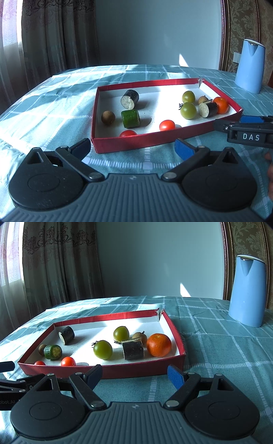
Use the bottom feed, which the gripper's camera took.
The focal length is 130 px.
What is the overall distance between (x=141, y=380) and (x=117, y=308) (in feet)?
1.19

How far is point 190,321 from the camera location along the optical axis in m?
0.34

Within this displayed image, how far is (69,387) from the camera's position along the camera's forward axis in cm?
8.1

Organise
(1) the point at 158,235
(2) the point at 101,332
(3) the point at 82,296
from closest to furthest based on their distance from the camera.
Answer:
1. (2) the point at 101,332
2. (1) the point at 158,235
3. (3) the point at 82,296

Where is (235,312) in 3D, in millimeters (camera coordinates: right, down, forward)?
(342, -83, 333)

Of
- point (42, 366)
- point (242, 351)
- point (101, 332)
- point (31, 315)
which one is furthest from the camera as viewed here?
point (31, 315)

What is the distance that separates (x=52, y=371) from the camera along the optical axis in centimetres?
17.4

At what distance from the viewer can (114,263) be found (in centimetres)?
114.7

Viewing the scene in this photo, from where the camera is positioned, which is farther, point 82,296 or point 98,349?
point 82,296

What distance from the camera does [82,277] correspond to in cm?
112.9

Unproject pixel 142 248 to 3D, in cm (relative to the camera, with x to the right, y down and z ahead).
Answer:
(6.7, -79.4, 96.0)

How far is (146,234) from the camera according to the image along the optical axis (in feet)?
2.86

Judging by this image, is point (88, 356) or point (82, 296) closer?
point (88, 356)

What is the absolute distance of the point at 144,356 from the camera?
0.23m

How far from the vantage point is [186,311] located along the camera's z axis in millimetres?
409

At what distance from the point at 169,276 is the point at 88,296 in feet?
2.78

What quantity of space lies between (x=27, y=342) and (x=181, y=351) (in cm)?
44.6

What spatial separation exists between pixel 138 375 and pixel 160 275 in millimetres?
1054

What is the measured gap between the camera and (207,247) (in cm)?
69.1

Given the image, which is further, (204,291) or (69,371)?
(204,291)

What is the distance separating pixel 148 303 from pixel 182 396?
47.5 cm

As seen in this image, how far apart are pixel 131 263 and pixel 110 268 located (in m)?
0.26

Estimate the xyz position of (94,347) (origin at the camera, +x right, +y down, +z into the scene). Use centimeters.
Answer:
(-7.5, 2.1, 22.0)
